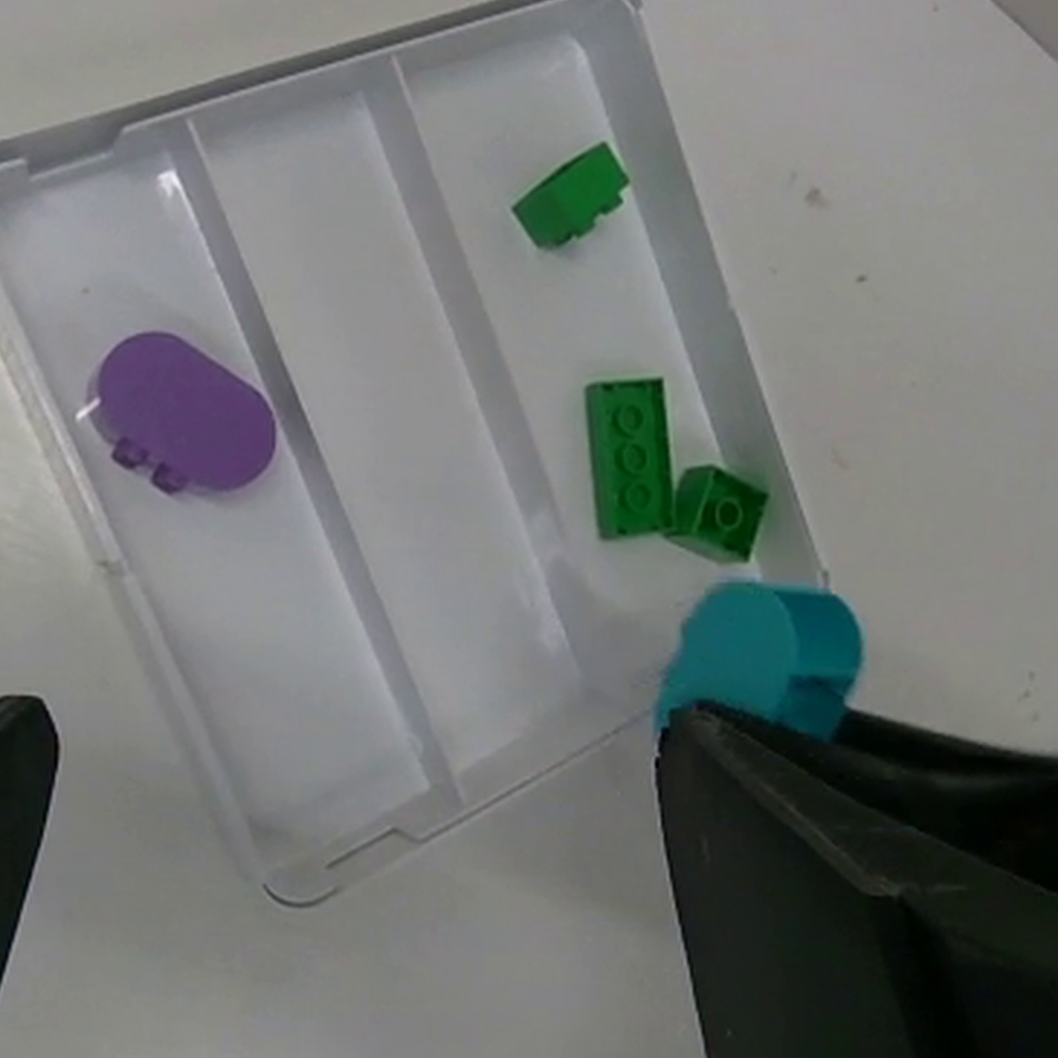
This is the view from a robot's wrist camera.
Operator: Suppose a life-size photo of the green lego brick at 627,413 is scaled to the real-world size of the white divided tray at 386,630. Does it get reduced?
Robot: no
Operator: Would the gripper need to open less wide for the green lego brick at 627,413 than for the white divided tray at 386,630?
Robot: yes
